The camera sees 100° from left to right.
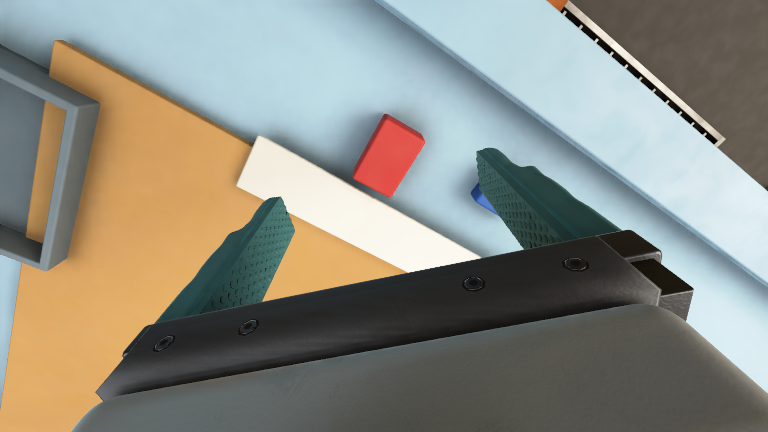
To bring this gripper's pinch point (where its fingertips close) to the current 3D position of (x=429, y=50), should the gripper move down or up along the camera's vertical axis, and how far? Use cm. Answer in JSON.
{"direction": "up", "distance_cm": 12.1}

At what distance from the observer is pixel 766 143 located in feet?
3.51

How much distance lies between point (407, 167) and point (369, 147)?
0.04 meters

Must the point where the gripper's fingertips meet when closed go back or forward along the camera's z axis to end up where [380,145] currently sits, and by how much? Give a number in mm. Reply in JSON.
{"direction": "forward", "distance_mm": 84}

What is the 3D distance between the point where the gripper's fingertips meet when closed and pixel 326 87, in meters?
0.14

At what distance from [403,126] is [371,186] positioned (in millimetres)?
58

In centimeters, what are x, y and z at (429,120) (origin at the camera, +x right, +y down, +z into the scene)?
(4.0, -8.5, 28.8)

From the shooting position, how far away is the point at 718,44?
36.87 inches

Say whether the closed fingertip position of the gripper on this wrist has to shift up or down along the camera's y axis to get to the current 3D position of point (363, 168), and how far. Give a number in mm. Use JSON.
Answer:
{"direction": "up", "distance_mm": 28}

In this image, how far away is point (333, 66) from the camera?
26.7cm

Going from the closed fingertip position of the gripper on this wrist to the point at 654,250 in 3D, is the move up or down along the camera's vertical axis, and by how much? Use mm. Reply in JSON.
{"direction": "down", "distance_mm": 21}

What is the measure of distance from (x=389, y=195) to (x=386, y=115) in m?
0.07

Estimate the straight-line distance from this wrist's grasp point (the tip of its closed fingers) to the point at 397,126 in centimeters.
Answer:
9.9

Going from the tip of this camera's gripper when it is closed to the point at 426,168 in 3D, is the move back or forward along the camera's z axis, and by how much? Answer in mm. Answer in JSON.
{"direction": "forward", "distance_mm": 123}

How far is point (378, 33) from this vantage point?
0.843 feet

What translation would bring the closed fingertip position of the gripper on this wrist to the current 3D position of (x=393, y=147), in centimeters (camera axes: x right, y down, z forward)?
(1.0, -4.4, 8.5)

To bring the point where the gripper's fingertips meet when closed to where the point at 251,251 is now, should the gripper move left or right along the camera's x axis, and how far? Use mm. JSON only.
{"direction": "left", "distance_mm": 55}

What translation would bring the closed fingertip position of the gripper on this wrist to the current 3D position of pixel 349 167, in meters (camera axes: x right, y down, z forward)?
(-0.031, -0.033, 0.121)

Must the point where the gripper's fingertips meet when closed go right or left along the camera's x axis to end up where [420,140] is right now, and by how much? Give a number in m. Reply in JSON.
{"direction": "right", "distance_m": 0.032}

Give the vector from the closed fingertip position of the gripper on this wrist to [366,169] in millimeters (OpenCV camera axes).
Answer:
(-13, -27, 93)
